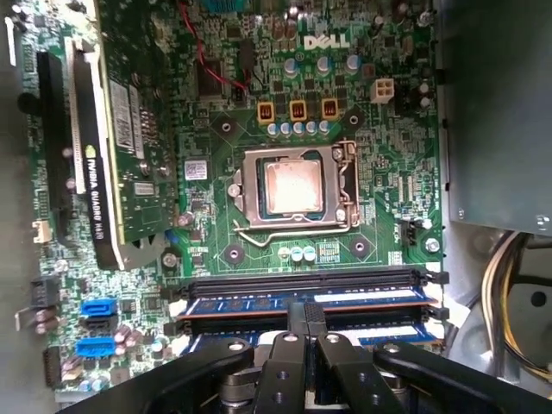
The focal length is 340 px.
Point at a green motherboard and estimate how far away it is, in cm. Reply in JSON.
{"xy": [272, 127], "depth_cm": 19.4}
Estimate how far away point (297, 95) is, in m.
0.20
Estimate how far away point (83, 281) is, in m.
0.20
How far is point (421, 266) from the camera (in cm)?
20.0
